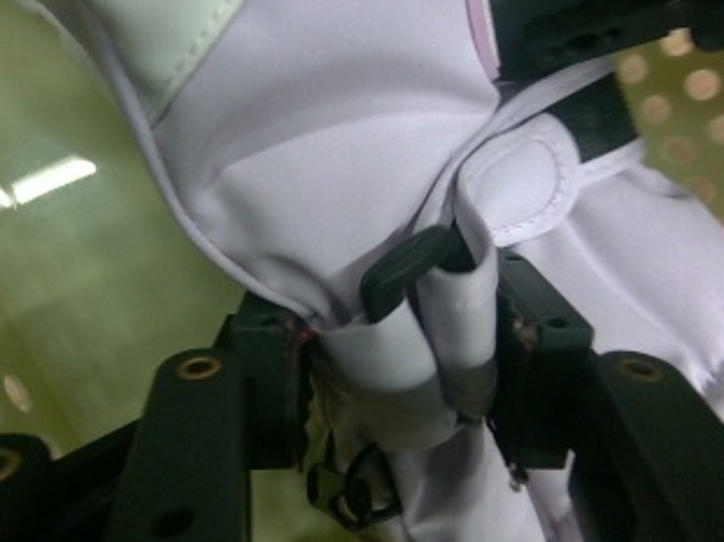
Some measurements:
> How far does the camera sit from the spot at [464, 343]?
78 millimeters.
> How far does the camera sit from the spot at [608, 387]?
66 millimeters.
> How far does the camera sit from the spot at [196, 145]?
74 millimeters.
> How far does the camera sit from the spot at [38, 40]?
146 millimeters.
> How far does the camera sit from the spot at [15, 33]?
144 millimeters.
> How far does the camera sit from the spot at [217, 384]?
67 millimeters.
